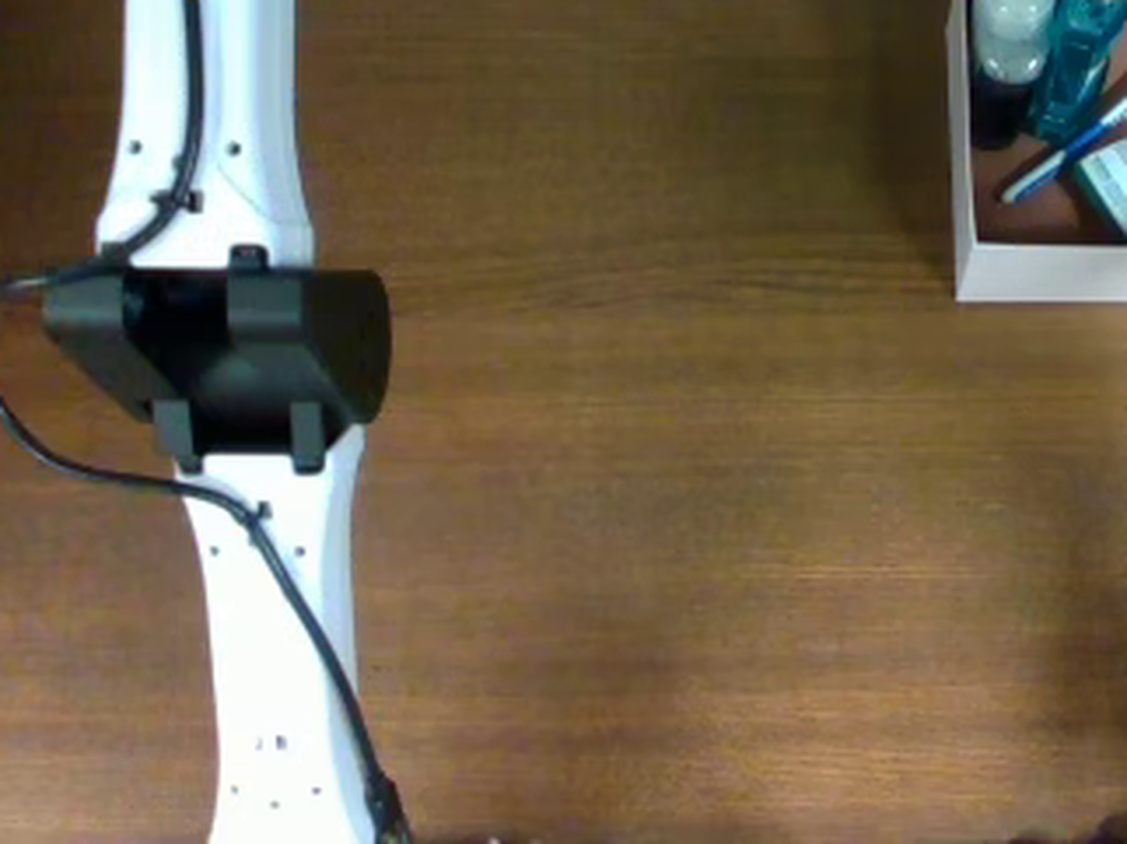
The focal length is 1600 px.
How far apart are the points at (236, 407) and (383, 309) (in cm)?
7.0
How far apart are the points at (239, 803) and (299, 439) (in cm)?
16.7
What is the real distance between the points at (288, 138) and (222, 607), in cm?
19.6
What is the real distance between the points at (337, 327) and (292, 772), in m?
0.201
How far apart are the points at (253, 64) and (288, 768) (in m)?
0.295
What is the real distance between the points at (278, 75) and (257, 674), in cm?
24.6
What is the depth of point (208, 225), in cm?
55.5
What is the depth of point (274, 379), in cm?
58.7
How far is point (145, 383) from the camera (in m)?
0.592
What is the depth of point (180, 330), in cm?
61.2
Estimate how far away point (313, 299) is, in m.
0.562
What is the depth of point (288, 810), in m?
0.659
